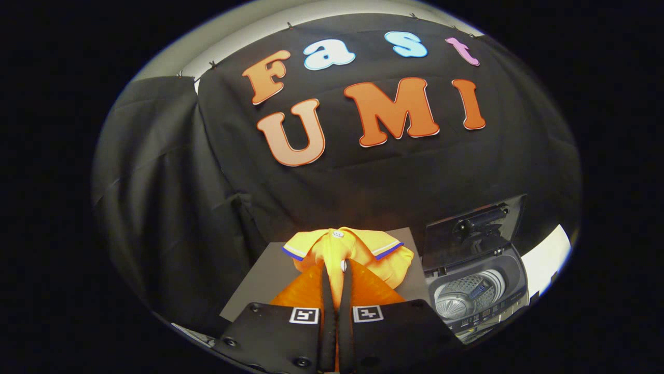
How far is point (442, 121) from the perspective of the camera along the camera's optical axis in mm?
582

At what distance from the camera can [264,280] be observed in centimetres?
34.3

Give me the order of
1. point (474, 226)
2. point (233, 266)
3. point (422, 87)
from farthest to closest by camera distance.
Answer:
point (233, 266)
point (422, 87)
point (474, 226)

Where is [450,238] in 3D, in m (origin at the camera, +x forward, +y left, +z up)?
(0.366, -0.317, -0.154)

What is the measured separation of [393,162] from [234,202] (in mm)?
834

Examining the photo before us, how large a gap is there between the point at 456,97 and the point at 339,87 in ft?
1.874

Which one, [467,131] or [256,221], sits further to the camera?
[256,221]

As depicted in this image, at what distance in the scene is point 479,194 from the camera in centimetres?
69.6

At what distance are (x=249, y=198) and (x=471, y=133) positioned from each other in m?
1.230

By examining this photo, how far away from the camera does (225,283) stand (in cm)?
60.8

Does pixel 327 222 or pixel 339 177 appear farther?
pixel 327 222

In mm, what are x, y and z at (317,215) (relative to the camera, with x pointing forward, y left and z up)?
(868, 100, -154)

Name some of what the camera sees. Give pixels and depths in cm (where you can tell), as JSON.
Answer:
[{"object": "grey counter", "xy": [262, 283], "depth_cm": 33.3}, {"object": "yellow shirt", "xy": [347, 252]}, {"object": "washing machine", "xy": [480, 290]}, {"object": "cloth-walled booth", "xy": [171, 197]}]

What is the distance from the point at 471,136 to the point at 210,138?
1.379m

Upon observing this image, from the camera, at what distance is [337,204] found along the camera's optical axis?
32.46 inches

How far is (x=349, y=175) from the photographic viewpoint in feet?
2.466

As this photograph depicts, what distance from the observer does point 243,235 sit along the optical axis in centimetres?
78.8

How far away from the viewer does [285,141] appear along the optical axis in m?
0.711
